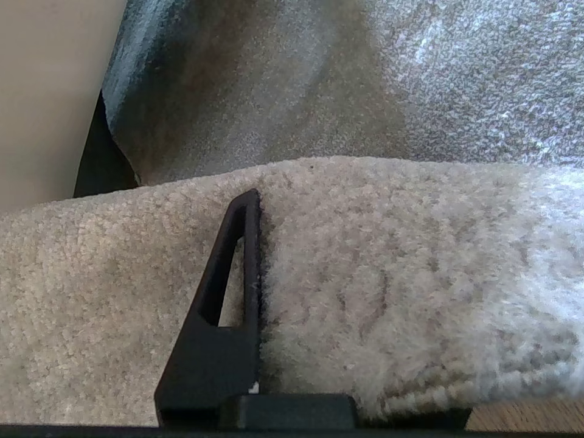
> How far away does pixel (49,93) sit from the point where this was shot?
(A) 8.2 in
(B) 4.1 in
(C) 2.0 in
A
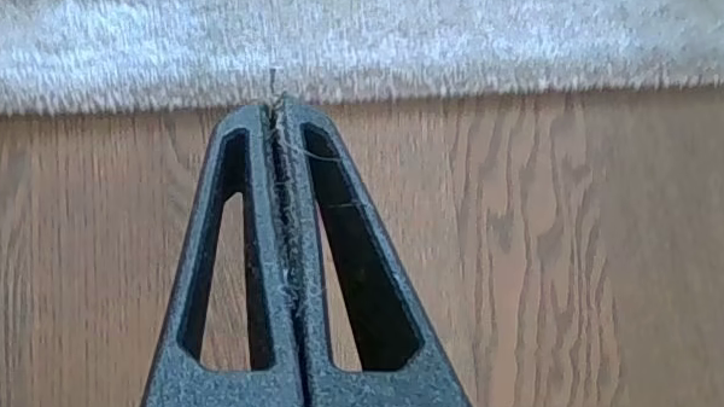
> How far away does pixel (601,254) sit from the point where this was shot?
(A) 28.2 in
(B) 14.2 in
A
